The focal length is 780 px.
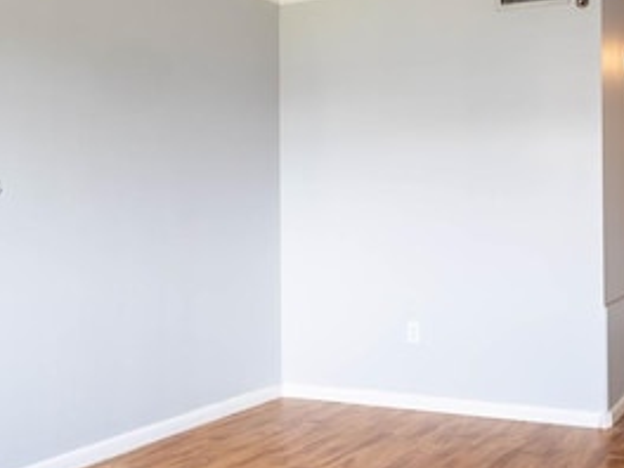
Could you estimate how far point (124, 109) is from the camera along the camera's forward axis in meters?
3.85

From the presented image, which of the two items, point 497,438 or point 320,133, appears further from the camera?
point 320,133

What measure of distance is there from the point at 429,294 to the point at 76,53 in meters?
2.15

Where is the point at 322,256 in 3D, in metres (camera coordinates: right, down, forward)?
(0.09, 0.13, 4.74)

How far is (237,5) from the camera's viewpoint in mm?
4517

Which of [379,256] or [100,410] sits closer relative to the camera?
[100,410]

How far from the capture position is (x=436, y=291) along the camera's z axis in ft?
14.2

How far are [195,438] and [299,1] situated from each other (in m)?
2.56

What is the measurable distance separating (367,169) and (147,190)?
1.25m

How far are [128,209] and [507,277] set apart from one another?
1933 mm

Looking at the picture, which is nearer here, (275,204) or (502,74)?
(502,74)

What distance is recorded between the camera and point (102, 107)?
3751 millimetres

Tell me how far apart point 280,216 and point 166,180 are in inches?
37.8

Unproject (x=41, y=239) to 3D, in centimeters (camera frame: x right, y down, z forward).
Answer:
(-109, 1, 352)

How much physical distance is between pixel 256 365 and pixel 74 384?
4.15ft

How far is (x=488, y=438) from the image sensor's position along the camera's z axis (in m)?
3.80

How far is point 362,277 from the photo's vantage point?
15.1 ft

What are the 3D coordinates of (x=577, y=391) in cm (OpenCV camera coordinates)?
(137, 81, 388)

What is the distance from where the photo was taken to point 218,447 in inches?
154

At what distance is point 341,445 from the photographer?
384cm

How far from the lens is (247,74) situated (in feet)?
15.1
